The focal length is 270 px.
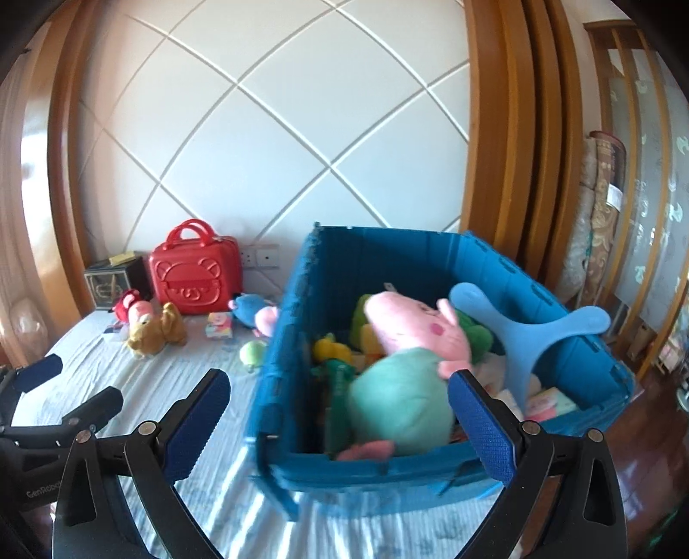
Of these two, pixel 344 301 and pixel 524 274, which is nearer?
pixel 524 274

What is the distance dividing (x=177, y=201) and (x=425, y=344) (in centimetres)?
89.6

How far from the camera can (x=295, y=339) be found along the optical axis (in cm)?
24.9

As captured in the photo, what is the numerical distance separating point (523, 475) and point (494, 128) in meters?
0.874

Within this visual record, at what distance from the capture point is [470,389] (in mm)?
91

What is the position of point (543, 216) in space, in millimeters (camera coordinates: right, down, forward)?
(698, -262, 679)

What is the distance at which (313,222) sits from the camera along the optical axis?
32.54 inches

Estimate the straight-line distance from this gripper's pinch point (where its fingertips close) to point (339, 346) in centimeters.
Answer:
22.2

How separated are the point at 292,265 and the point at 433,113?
703 millimetres

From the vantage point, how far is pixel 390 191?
0.791 meters

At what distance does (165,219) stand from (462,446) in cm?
101.2

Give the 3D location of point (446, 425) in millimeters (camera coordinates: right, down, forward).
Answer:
(82, 102, 174)

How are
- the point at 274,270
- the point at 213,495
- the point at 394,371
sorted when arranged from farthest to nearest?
the point at 274,270 > the point at 213,495 > the point at 394,371

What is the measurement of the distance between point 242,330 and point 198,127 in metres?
0.669

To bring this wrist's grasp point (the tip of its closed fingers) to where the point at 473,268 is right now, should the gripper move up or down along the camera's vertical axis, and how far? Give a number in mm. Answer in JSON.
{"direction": "up", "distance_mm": 97}

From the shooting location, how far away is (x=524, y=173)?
0.610 metres

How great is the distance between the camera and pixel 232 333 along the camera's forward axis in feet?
2.352

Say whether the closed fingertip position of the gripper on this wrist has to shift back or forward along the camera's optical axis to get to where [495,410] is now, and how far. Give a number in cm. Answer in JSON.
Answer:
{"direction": "back", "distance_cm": 5.3}

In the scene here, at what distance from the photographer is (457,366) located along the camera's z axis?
208 mm

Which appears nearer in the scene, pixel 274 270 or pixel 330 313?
pixel 330 313

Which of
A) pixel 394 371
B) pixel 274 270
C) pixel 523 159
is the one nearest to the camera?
pixel 394 371

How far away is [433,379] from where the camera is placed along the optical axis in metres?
0.197

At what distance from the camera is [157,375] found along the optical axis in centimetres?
53.9

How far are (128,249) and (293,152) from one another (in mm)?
750

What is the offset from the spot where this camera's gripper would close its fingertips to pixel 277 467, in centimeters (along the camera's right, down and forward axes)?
(-4.0, 7.4, 0.9)

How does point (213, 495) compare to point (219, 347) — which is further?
point (219, 347)

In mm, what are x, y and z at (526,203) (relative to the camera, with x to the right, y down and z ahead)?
(599, -288, 659)
